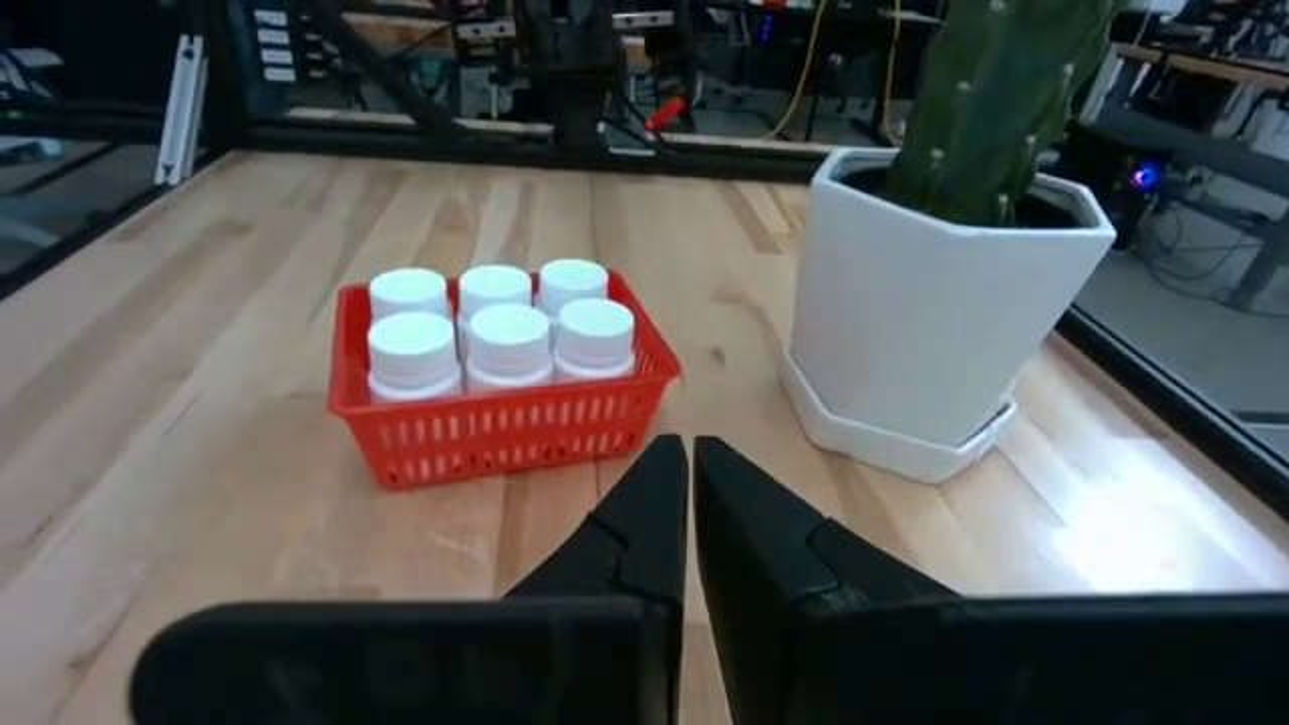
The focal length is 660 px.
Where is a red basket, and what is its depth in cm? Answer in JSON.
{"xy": [436, 442], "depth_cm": 28.9}
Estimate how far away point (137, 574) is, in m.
0.254
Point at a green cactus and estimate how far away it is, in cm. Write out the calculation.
Position in the image: (1018, 49)
Opposite edges: (927, 66), (1065, 123)
Apparent size = √((1065 - 927)² + (123 - 66)²) = 149 px
Physical size ≈ 6.3 cm
Distance = focal length × physical size / apparent size = 660 × 6.3 / 149 = 27.9 cm
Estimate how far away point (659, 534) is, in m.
0.071
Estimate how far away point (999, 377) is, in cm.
30.4
